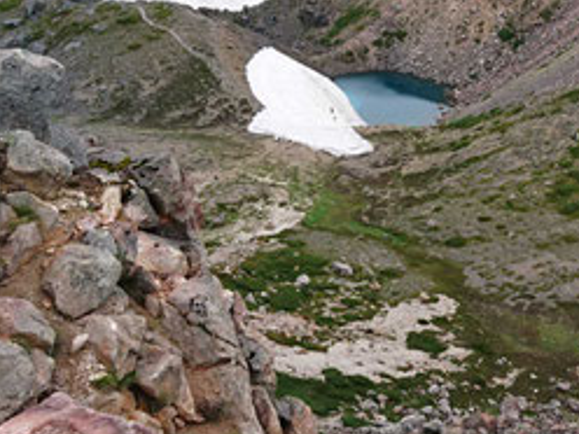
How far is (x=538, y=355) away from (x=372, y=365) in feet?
33.2

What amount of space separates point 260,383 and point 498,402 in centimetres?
2285

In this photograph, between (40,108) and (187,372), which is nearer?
(187,372)

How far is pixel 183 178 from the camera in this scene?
25438mm

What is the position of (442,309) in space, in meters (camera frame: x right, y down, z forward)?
(10.01, 6.04, 53.12)

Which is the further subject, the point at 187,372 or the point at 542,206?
the point at 542,206

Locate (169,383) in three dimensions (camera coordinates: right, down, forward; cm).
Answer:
(-227, 340, 1822)

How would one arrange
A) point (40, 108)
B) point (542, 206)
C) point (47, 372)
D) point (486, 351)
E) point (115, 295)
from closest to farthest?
point (47, 372) → point (115, 295) → point (40, 108) → point (486, 351) → point (542, 206)

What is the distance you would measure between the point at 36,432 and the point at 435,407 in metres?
28.3

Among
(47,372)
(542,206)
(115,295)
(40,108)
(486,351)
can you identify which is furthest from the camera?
(542,206)

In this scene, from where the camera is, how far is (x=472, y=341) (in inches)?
1896

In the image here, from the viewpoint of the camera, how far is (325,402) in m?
39.6

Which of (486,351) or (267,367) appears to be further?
(486,351)

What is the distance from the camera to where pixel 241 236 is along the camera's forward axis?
67.1 meters

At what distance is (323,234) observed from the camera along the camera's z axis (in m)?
66.5

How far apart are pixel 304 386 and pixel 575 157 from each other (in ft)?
143

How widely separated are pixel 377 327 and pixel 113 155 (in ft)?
91.6

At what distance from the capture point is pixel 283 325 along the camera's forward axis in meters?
49.3

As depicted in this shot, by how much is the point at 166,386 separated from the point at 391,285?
39786mm

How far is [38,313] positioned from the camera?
58.2 ft

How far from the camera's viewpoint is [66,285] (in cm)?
1862

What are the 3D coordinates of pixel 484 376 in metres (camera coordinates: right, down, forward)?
(10.54, 8.68, 43.77)

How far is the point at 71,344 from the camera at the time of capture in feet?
57.9
